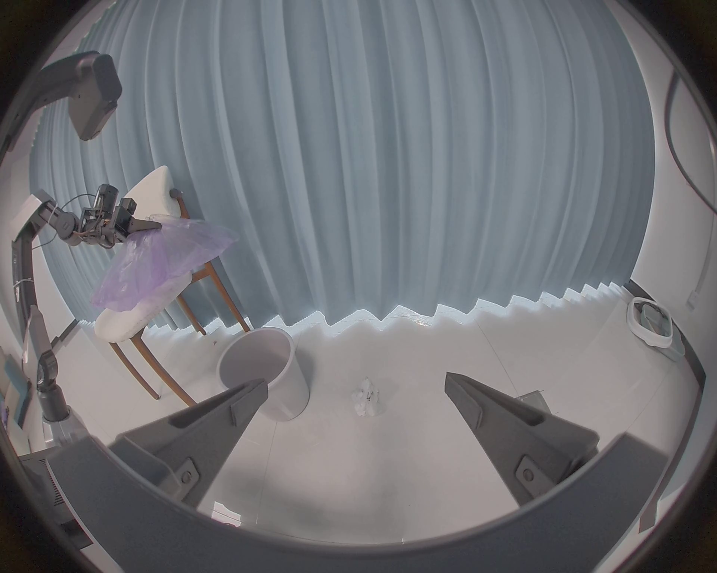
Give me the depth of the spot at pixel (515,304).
Its depth is about 853 mm.

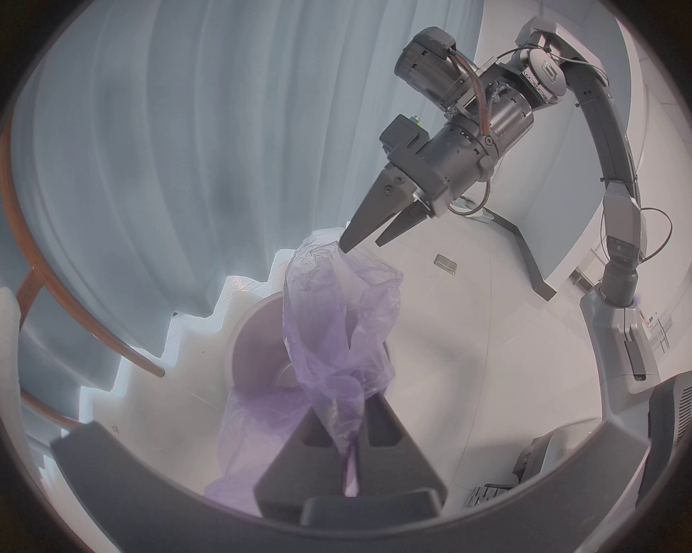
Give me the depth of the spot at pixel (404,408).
Its depth is about 400 mm.

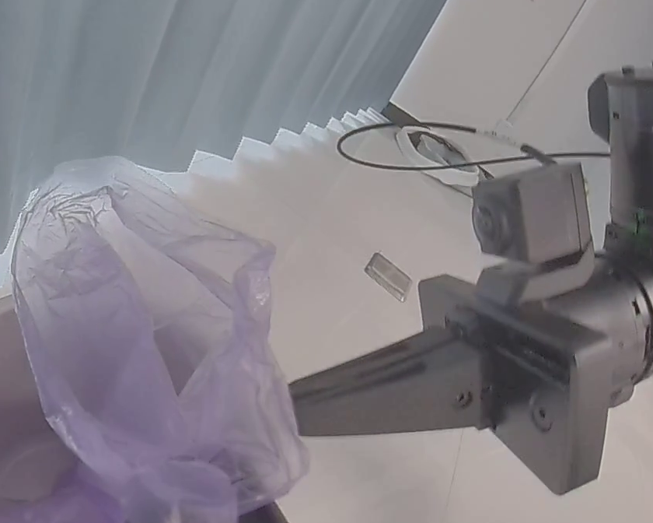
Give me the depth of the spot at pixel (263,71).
Its depth is about 819 mm.

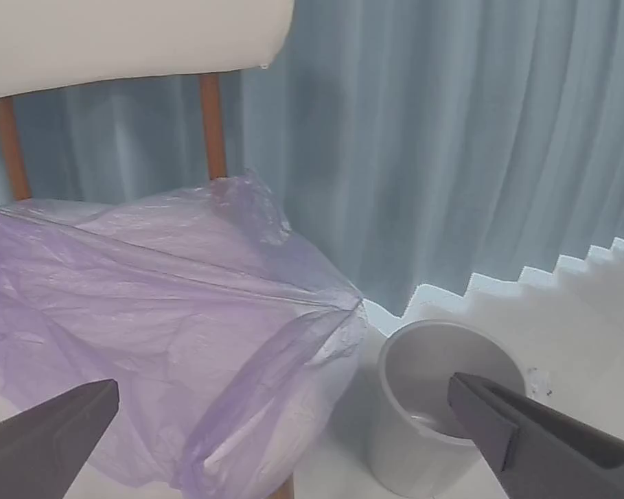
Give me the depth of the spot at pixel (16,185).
Its depth is about 417 mm.

